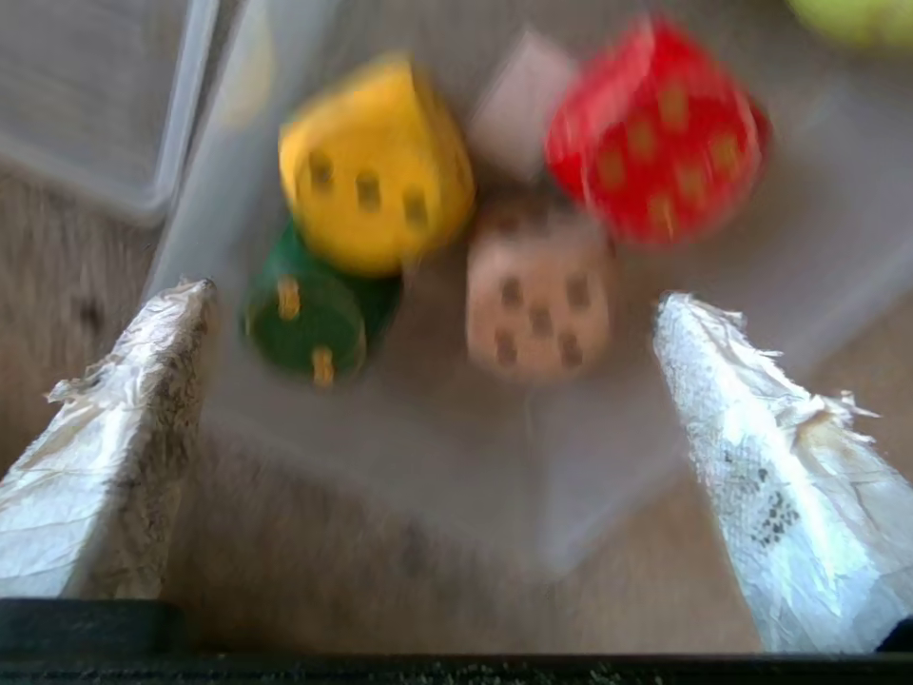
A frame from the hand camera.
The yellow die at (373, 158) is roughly 5cm across.
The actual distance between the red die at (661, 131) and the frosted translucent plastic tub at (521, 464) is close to 18cm.
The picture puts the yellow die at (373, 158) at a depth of 17cm.
